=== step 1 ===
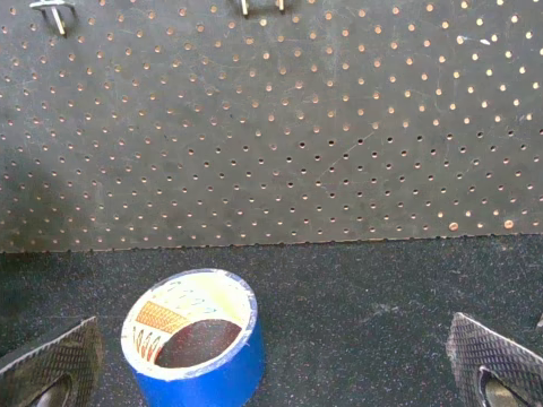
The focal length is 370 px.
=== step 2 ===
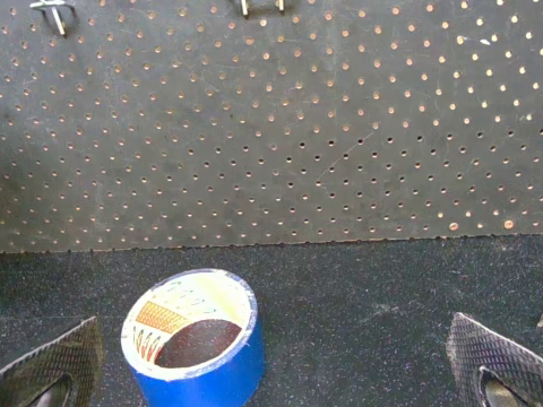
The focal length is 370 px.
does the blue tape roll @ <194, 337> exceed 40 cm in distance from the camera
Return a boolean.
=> false
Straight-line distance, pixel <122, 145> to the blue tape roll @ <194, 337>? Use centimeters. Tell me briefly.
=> roughly 18.9 cm
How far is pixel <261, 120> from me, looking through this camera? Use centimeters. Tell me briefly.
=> Maybe 32.9 cm.
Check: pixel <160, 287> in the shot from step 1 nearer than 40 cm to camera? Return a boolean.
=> true
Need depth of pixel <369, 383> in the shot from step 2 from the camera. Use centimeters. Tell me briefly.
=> Roughly 24.2 cm.
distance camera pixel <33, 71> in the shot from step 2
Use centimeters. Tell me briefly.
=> Maybe 32.7 cm.
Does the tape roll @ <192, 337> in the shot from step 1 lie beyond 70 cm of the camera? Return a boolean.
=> false
